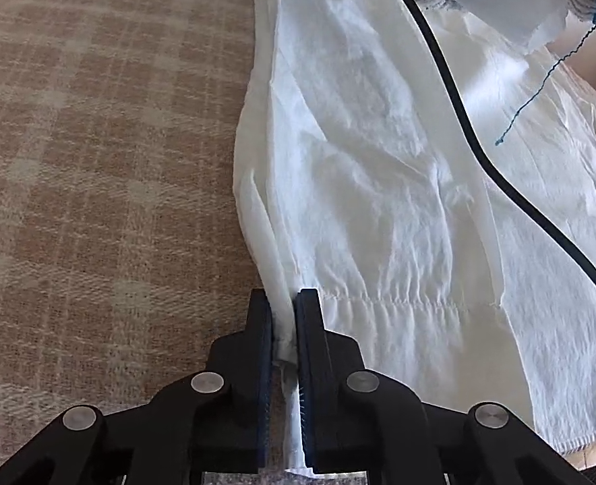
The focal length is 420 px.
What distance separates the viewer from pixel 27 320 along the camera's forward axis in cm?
9.7

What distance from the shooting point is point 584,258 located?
21.2 centimetres

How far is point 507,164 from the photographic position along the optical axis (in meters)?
0.23

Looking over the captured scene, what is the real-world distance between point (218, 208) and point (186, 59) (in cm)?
8.2

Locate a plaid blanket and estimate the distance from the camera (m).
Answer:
(22, 151), 0.119 m

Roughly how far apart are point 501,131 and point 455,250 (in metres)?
0.14

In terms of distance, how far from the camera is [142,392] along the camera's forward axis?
0.10 m

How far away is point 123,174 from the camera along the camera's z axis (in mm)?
131

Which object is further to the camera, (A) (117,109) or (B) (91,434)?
(A) (117,109)

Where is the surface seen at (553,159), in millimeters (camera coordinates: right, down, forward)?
(193, -57, 268)

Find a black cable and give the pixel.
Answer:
(468,128)

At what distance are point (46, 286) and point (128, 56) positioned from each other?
11.1 cm

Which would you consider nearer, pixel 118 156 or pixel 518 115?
pixel 118 156

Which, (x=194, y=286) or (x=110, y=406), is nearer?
(x=110, y=406)

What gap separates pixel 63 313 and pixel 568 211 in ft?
0.92

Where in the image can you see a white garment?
(427, 163)

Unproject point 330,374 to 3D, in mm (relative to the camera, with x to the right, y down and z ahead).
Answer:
(7, 27, 83)

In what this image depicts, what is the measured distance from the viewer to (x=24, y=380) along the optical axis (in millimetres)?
90

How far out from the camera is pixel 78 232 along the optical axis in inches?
4.54

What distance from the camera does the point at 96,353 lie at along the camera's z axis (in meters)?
0.10
